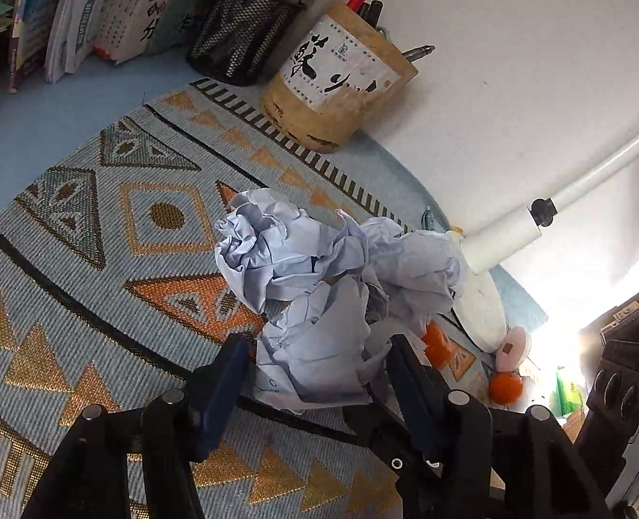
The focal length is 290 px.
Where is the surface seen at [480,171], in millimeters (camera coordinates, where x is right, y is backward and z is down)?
(202, -316, -110)

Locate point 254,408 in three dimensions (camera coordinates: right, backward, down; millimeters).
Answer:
(-27, -112, 63)

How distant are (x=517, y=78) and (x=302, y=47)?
23.6cm

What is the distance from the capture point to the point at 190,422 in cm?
6.5

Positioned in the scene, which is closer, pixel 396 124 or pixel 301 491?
pixel 301 491

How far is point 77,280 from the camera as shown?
0.088 meters

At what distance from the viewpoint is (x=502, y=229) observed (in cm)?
28.6

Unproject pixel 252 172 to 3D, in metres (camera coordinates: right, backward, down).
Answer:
(-0.045, -0.187, -0.058)

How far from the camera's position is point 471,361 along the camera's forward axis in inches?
9.87

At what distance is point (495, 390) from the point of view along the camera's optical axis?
0.236 meters

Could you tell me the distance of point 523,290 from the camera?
43.1 centimetres

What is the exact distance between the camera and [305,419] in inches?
4.84

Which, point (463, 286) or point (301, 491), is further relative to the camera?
point (463, 286)

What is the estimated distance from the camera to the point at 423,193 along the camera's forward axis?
349 millimetres

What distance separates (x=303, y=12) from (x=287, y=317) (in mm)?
295

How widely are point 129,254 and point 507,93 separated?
370mm

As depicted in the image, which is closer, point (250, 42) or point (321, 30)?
point (321, 30)

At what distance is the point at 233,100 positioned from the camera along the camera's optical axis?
8.57 inches

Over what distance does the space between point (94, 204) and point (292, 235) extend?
0.319 ft

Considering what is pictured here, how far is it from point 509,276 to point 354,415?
42.8 cm

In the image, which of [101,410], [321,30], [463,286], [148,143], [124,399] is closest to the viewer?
[101,410]

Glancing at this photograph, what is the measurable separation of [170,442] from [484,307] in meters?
0.331

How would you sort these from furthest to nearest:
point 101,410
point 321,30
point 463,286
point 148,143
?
point 463,286, point 321,30, point 148,143, point 101,410
